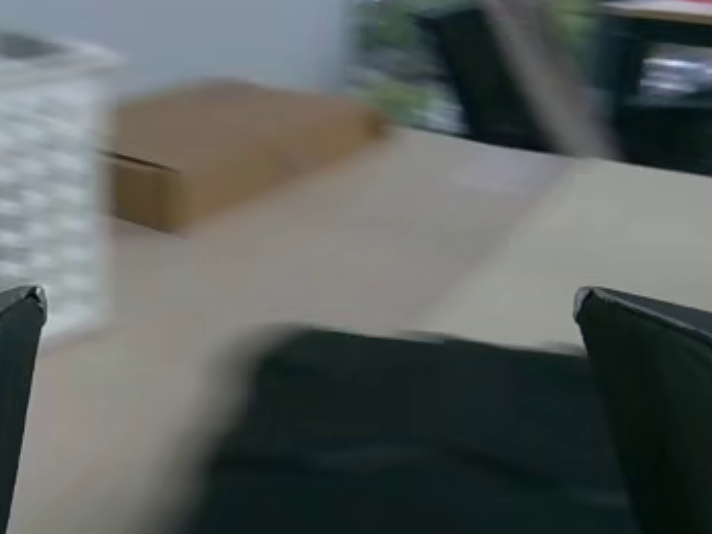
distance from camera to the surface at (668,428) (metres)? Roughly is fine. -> In this image, the depth of the surface at (668,428) is roughly 0.09 m.
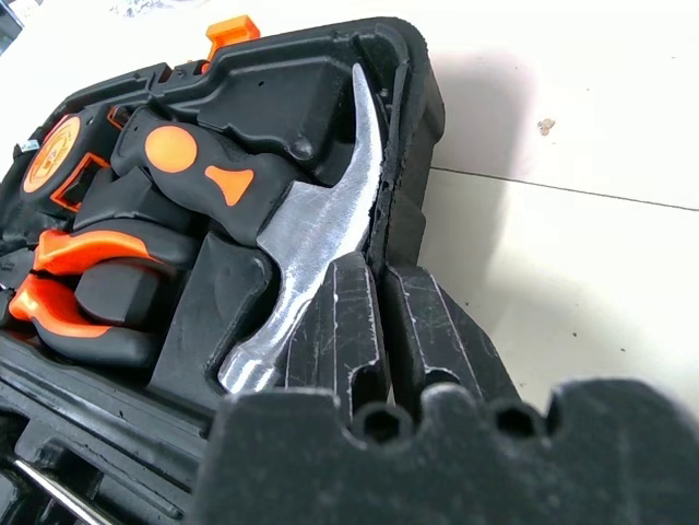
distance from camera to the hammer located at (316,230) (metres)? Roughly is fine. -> In this image, the depth of the hammer located at (316,230) is roughly 0.12 m.
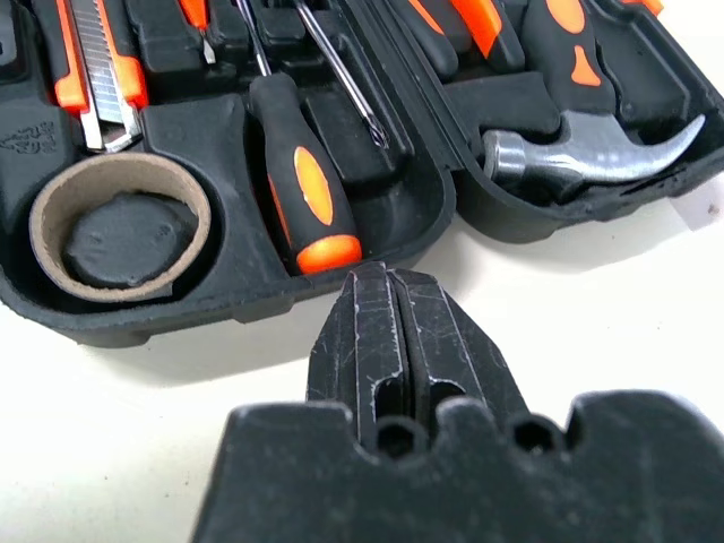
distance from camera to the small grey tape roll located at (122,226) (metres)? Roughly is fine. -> In this image, the depth of the small grey tape roll located at (122,226) is roughly 0.14 m.
